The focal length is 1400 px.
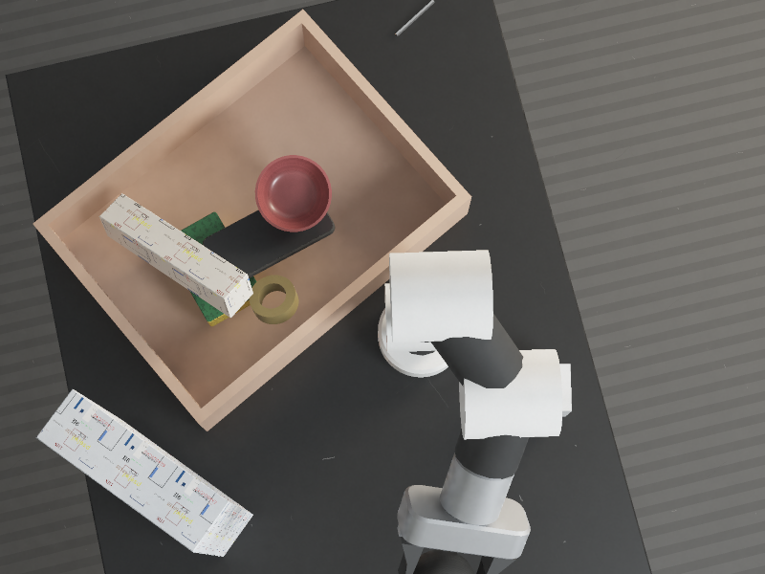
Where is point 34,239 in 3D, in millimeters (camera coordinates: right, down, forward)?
(-651, -89, 2626)

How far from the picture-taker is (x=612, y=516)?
63.00 inches

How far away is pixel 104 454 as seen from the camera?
134.3 cm

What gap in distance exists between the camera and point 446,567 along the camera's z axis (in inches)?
50.58

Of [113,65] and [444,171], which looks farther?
[113,65]

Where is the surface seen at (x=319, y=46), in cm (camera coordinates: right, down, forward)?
(-7.4, -28.3, 164.7)

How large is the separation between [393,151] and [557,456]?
0.411m

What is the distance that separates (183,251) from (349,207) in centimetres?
22.0

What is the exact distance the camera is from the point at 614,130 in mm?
2674

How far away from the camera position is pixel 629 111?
2682 millimetres

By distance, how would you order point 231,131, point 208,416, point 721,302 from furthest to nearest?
point 721,302, point 231,131, point 208,416

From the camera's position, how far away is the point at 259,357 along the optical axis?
1633 millimetres

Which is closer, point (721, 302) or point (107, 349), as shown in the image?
point (107, 349)

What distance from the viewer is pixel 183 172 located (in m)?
1.678

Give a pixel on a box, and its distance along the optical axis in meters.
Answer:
(144,475), 1.339 meters

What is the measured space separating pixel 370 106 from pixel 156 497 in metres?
0.555

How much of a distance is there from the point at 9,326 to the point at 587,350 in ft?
4.369

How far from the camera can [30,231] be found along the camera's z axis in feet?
8.625
